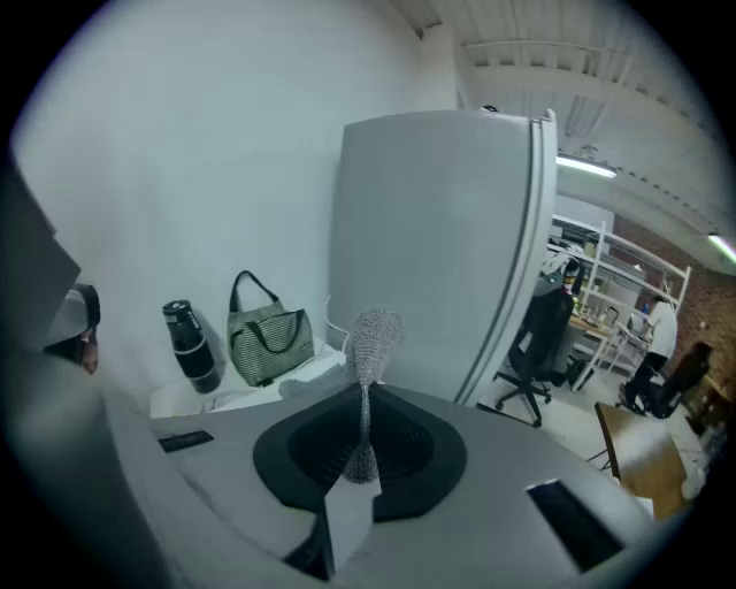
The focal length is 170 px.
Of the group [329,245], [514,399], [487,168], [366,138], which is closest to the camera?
[487,168]

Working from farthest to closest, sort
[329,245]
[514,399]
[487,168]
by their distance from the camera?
[514,399] → [329,245] → [487,168]

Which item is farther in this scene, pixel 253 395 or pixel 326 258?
pixel 326 258

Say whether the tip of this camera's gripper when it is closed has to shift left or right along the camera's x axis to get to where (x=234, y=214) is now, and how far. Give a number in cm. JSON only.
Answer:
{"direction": "left", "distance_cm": 42.2}

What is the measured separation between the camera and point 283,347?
1.652 feet

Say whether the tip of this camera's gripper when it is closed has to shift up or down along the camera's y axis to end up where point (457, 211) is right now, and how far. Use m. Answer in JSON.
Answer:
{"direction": "up", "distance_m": 0.281}

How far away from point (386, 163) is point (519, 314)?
0.594 m

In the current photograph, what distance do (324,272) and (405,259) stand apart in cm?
41.6

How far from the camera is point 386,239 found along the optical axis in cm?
55.4

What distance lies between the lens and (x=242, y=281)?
0.534 meters

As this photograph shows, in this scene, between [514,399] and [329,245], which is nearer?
[329,245]

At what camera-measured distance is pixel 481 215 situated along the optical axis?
1.254ft

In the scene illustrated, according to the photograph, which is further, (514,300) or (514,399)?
(514,399)

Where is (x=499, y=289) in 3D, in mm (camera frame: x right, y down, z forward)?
(354, -15, 398)

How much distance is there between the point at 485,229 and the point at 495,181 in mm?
131

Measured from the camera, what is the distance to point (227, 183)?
39.7 centimetres

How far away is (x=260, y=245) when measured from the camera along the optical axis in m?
0.550

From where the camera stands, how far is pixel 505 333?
403mm

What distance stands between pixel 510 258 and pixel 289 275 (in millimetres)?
749

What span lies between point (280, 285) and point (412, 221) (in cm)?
54.4

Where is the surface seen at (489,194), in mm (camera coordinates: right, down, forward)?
(315, -257, 356)

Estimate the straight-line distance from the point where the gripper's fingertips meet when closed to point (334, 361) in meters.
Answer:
0.487

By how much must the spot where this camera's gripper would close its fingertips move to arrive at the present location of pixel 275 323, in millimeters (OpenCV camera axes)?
(-264, 33, 369)

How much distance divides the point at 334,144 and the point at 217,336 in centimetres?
89.7

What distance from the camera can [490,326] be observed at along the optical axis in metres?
0.431

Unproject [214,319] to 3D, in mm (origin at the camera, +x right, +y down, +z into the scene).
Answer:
(-530, 85, 486)

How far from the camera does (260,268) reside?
22.62 inches
